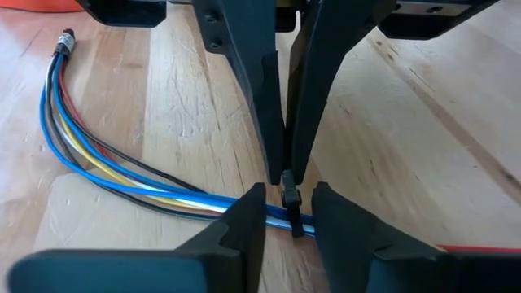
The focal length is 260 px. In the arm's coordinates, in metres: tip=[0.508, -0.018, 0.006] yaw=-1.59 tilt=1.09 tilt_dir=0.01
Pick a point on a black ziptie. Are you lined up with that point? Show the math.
Black ziptie: pixel (291, 202)
Where the gripper would land if lowered vertically: (286, 194)
Gap right in the image: about 0.002 m
Gap up in the image: about -0.005 m
Image right, in the arm's axes = (cos(yaw), sin(yaw)) = (cos(-1.59), sin(-1.59)) = (-0.019, -1.000)
Image up, in the arm's axes = (-sin(yaw), cos(yaw)) = (1.000, -0.019)
Move = gap right * image right + gap up * image up = 0.002 * (-0.019, -1.000) + (-0.005) * (1.000, -0.019) = (-0.005, -0.002) m
New position = tip + move = (0.508, -0.018) + (-0.005, -0.002) = (0.503, -0.020) m
Distance to move = sqrt((-0.005)^2 + (-0.002)^2) = 0.005 m
Lined up (within 0.02 m)? 0.005 < 0.02, so yes
